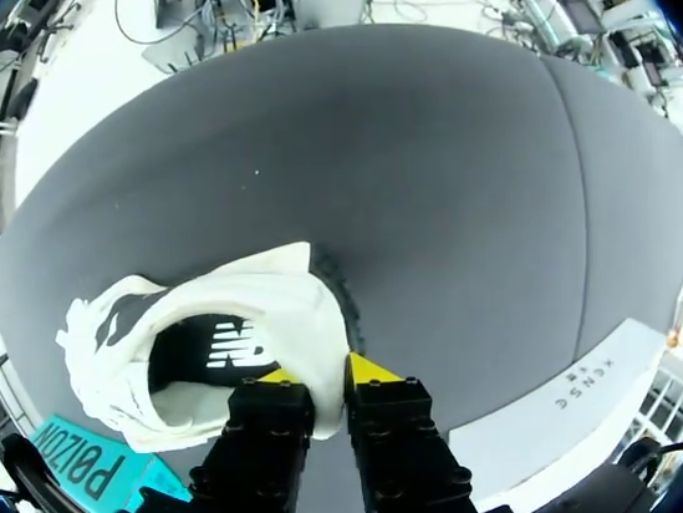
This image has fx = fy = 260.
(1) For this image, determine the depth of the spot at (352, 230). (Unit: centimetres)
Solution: 18.0
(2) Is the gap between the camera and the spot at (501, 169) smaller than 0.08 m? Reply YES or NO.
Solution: NO
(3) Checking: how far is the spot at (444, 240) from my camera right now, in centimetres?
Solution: 18.5
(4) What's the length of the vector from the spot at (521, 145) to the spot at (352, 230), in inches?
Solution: 6.7
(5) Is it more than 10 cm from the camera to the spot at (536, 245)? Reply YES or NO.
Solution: YES
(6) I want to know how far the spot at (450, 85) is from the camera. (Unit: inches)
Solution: 6.5
